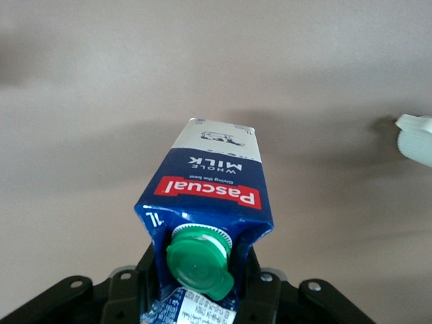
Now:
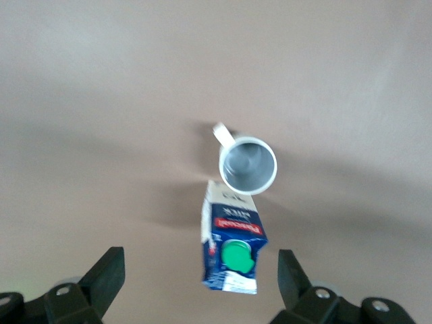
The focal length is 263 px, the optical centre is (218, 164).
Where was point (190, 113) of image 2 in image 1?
[359, 117]
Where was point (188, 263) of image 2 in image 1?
[383, 251]
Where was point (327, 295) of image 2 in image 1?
on the gripper
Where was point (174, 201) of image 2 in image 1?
[360, 202]
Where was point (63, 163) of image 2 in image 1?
hidden
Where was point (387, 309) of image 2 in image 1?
on the gripper
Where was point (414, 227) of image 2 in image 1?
out of view
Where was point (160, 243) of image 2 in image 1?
[353, 243]
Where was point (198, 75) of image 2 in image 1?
[361, 78]
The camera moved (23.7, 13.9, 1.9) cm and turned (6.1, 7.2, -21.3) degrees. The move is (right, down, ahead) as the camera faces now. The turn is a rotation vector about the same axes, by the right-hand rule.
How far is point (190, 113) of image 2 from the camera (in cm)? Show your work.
Match in image 1: (359, 117)
Lens distortion: small
Without the rotation = (359, 117) rotated by (-6.1, -7.2, 21.3) degrees = (321, 192)
Parallax in x = 321 - 190 = 131 px
Pixels from centre = 321 - 218 = 103 px
Depth = (focal length * move right - pixels from centre * move ahead) / parallax = (263 * 23.7 - 103 * 1.9) / 131 = (6233.1 - 195.7) / 131 = 6037.4 / 131 = 46.1 cm
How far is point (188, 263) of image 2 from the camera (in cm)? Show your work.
Match in image 1: (383, 251)
Lens distortion: small
Without the rotation = (383, 251) rotated by (-6.1, -7.2, 21.3) degrees = (302, 325)
Parallax in x = 302 - 188 = 114 px
Pixels from centre = 302 - 218 = 84 px
Depth = (focal length * move right - pixels from centre * move ahead) / parallax = (263 * 23.7 - 84 * 1.9) / 114 = (6233.1 - 159.6) / 114 = 6073.5 / 114 = 53.3 cm
